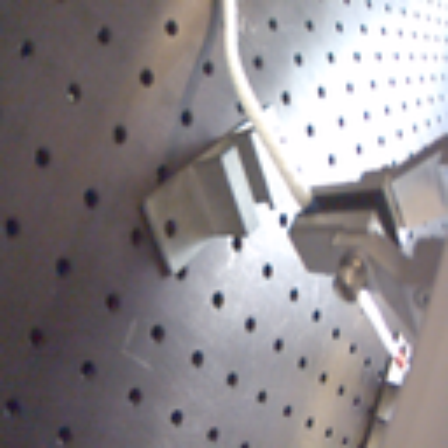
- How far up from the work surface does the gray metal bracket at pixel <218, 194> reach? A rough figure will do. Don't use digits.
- Three centimetres
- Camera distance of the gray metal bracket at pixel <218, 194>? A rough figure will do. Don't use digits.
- Sixteen centimetres
